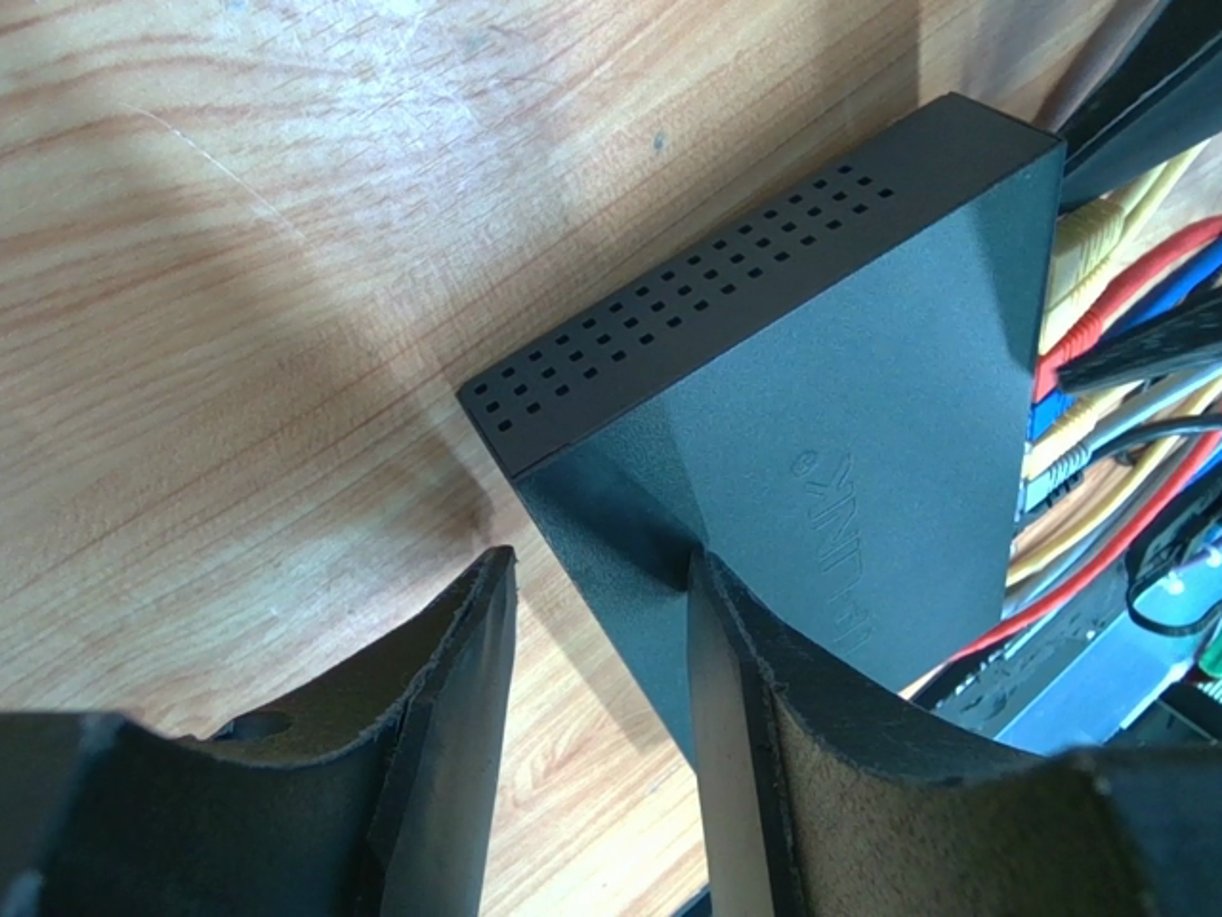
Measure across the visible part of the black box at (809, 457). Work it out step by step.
Actual size ≈ 9.7 cm
Opposite edges: (583, 594), (1038, 320)
Apparent size = sqrt((1038 - 583)^2 + (594 - 320)^2) = 531 px
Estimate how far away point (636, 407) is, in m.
0.12
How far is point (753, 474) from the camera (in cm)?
14.1
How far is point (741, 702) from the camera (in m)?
0.08
